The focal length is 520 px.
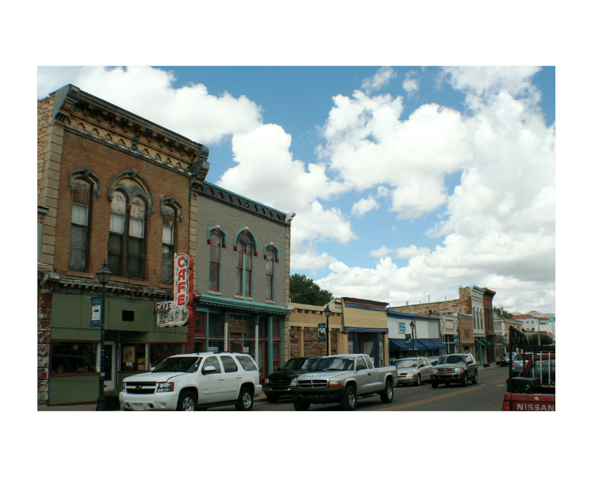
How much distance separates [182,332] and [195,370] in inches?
278

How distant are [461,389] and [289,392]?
9.39m

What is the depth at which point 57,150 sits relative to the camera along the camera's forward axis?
17547 mm

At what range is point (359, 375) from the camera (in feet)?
54.5

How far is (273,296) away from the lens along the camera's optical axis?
28.1 m

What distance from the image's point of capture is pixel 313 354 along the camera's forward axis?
104 ft

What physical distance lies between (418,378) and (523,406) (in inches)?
772

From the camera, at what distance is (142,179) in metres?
20.9

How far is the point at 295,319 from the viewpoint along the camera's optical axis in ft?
98.7

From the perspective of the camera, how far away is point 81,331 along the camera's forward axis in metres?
17.5

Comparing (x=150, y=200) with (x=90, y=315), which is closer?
(x=90, y=315)

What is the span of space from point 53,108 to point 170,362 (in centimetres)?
953

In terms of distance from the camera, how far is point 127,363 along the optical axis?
19.7 m

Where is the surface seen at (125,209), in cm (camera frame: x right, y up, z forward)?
(-658, 111, 2025)

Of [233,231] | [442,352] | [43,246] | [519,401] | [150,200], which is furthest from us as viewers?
[442,352]

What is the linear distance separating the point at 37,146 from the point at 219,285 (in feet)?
32.5

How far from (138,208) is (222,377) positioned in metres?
8.51

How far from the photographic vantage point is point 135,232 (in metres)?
20.7

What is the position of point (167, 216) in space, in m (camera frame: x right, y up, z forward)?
(-5.47, 0.92, 22.16)

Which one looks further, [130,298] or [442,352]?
[442,352]

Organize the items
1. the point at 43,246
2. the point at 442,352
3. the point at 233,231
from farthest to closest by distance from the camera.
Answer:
the point at 442,352 → the point at 233,231 → the point at 43,246

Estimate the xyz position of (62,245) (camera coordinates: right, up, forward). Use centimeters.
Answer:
(-779, -22, 1745)
